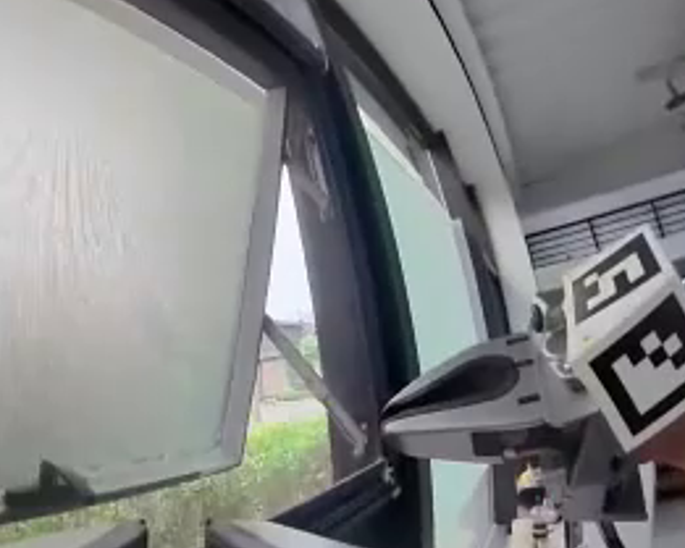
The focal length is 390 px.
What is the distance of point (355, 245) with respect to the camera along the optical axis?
69.9cm

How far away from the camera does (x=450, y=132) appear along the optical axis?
2.54m

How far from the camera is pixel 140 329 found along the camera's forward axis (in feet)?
1.80

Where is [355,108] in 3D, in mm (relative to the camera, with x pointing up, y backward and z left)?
(332, -826, -39)

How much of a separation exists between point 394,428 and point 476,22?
7.952 feet

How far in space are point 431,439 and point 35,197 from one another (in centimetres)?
50.1

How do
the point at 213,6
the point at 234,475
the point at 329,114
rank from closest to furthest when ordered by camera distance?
the point at 213,6 < the point at 234,475 < the point at 329,114

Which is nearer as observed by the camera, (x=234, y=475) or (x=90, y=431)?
(x=90, y=431)

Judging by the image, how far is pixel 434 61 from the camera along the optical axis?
192.1 centimetres

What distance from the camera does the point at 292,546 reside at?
0.260ft

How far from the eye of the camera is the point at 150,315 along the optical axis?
22.30 inches

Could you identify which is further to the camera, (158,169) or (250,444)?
(250,444)

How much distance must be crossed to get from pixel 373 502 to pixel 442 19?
193.7cm

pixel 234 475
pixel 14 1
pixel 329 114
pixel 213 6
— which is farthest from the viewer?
pixel 329 114

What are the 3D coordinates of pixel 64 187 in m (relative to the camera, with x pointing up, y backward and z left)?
(0.129, -0.432, 0.349)

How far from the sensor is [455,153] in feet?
9.20

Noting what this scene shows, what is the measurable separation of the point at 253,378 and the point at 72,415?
0.35 m

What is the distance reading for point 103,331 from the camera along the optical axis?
0.49m

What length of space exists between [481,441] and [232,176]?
2.086 feet

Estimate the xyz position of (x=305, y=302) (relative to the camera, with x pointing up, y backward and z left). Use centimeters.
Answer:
(-5.3, -74.9, 6.6)

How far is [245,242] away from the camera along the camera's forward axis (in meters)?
0.77

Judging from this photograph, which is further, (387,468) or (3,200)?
(387,468)

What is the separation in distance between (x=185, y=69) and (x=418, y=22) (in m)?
1.38
